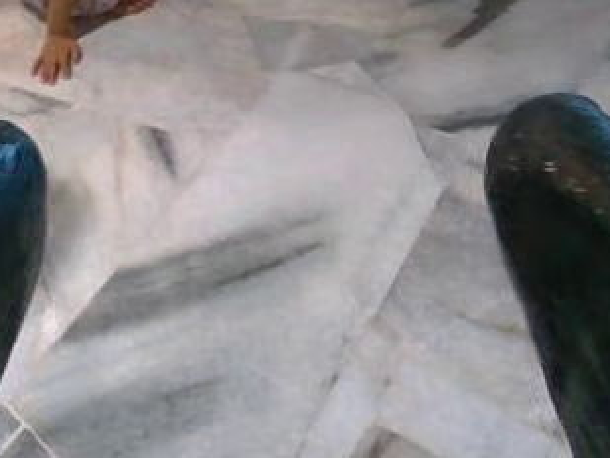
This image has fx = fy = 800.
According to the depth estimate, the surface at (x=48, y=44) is 126.3 centimeters from the camera.
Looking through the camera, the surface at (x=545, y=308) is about 9.0 centimeters away.
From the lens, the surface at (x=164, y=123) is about 118.5 centimeters away.
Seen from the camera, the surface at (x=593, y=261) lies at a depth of 7.9 centimeters.
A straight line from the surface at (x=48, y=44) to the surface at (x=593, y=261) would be 130.1 centimeters long.
